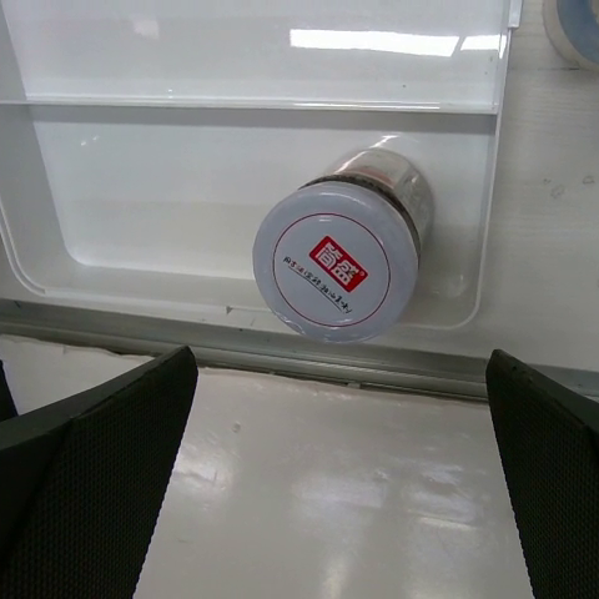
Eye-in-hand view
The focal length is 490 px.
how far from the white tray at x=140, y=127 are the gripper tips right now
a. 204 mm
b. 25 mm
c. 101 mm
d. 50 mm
a
